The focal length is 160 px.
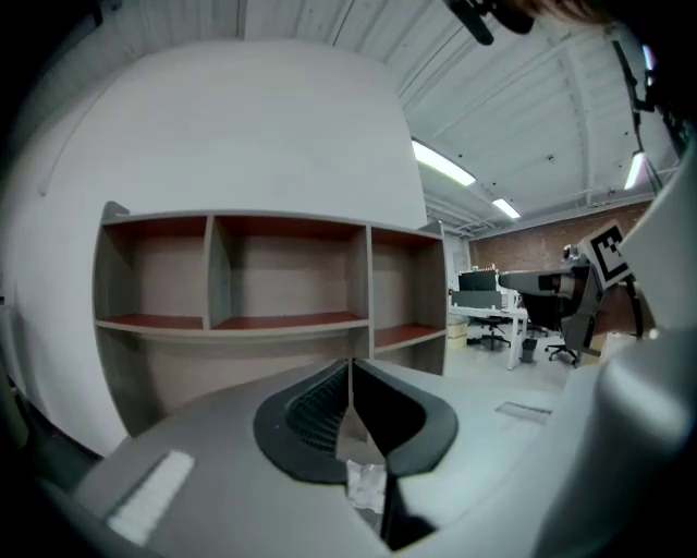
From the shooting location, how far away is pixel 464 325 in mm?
2368

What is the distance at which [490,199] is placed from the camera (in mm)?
2363

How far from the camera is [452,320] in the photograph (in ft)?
7.822

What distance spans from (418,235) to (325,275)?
0.266 metres

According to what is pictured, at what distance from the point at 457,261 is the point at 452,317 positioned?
264.5 centimetres

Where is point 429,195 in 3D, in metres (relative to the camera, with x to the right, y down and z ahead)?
(1.510, -1.520, 2.635)

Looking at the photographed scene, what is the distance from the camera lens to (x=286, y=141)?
407mm

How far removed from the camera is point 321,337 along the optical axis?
0.409 m

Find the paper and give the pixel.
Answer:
(368, 484)

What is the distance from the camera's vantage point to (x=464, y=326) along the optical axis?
236.8 cm

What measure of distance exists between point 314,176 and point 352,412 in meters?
0.709

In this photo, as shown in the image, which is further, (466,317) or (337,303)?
(466,317)

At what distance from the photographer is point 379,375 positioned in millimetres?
81

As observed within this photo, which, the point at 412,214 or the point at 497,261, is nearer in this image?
the point at 412,214

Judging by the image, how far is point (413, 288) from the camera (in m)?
0.532

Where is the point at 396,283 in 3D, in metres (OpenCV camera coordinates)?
(0.158, 0.018, 0.509)

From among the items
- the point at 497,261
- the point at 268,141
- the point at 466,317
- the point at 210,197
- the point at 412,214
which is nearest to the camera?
the point at 210,197

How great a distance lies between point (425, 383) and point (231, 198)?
1.655 feet
